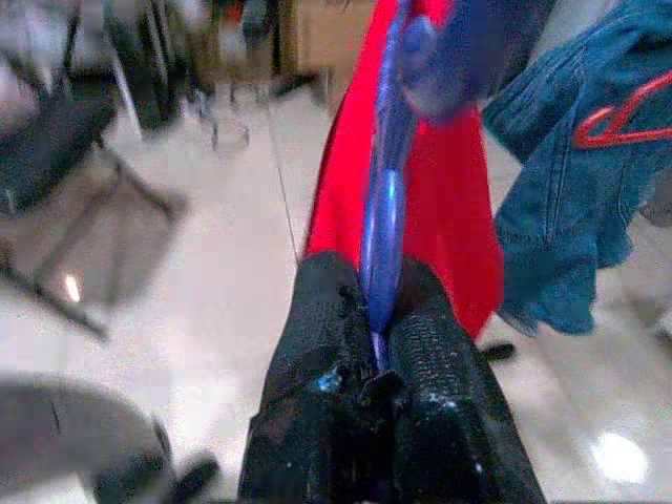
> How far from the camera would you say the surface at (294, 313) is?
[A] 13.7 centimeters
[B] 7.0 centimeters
B
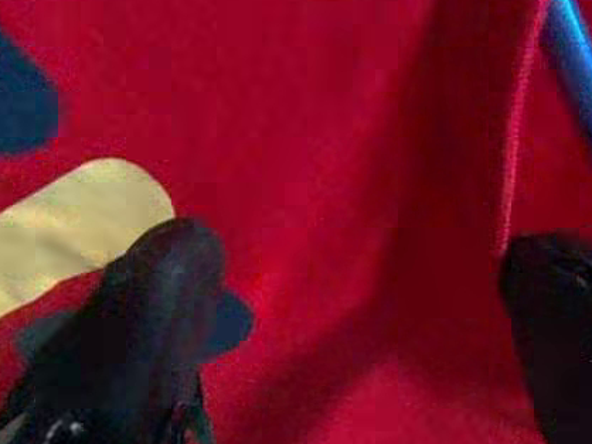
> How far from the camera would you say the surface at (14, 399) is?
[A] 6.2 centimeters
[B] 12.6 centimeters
A
